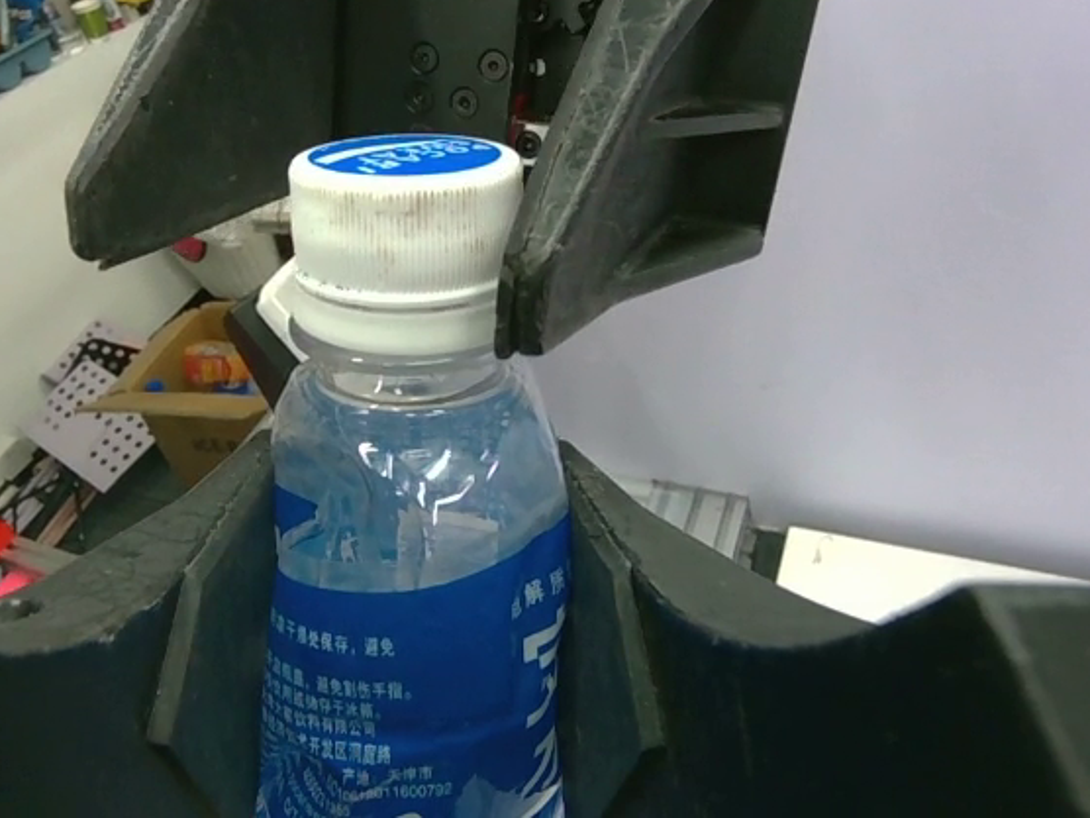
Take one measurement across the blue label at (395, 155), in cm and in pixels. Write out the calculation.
Real size ≈ 2.3 cm
Edge pixels: (308, 155), (500, 155)
Size in pixels = 500 − 308 = 192 px
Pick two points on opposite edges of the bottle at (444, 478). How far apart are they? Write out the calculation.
Real size ≈ 3.7 cm
Edge pixels: (275, 474), (561, 482)
Size in pixels = √((561 − 275)² + (482 − 474)²) = 286 px
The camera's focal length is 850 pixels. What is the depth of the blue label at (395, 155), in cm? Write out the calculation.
Depth = focal length × real size / size in pixels = 850 × 2.3 / 192 = 10.2 cm
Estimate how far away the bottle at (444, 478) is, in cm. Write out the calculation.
Depth = focal length × real size / size in pixels = 850 × 3.7 / 286 = 11.0 cm
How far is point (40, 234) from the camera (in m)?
2.43
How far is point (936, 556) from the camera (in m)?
0.71
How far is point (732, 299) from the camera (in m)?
0.66
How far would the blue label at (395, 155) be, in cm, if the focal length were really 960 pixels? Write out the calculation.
Depth = focal length × real size / size in pixels = 960 × 2.3 / 192 = 11.5 cm
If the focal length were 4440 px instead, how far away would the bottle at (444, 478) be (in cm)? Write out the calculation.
Depth = focal length × real size / size in pixels = 4440 × 3.7 / 286 = 57.4 cm
